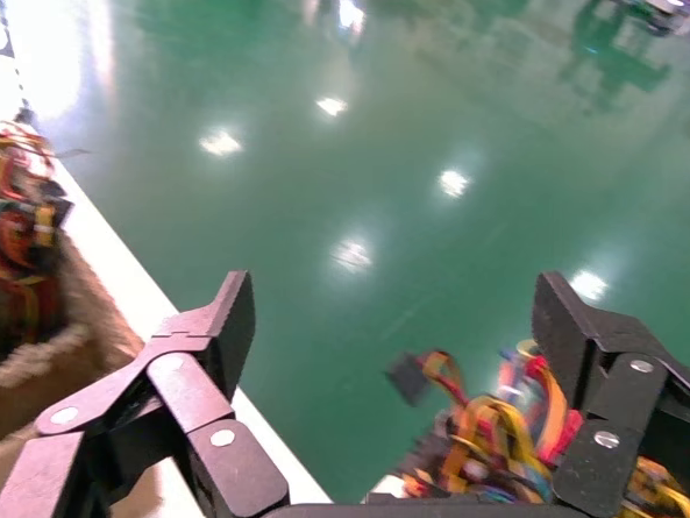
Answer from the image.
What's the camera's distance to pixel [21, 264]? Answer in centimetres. Maybe 39.4 cm.
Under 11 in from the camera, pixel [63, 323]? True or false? false
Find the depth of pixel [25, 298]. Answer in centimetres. About 41.5 cm from the camera.
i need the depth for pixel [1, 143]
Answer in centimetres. I'd estimate 46.1 cm.
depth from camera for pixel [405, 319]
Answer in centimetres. It's about 130.9 cm away.
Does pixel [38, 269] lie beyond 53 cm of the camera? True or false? false
